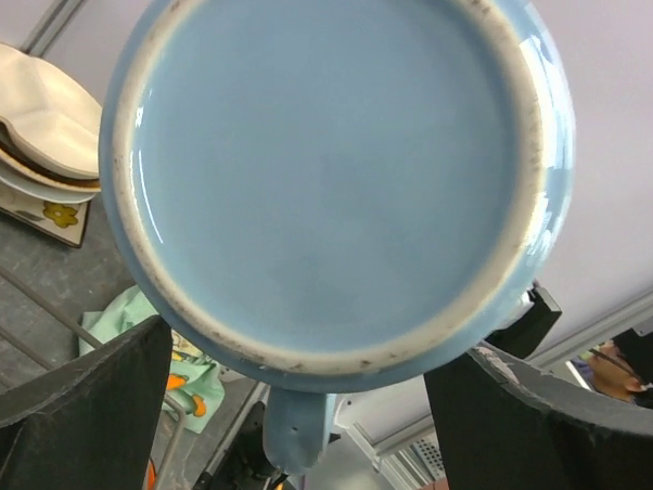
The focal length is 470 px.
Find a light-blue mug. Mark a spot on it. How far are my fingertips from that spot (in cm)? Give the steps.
Where the fingertips would meet: at (293, 320), depth: about 14.9 cm
Light-blue mug: at (337, 132), depth: about 9.5 cm
Forward = object depth - fingertip depth = 9.5 - 14.9 = -5.4 cm
Right of the fingertips: about 1.0 cm
Down from the fingertips: about -4.5 cm
Straight-line distance = sqrt(forward^2 + right^2 + down^2) = sqrt((-5.4)^2 + 1.0^2 + (-4.5)^2) = 7.1 cm
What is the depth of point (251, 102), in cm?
9.7
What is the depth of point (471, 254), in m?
0.093
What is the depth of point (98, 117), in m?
0.679
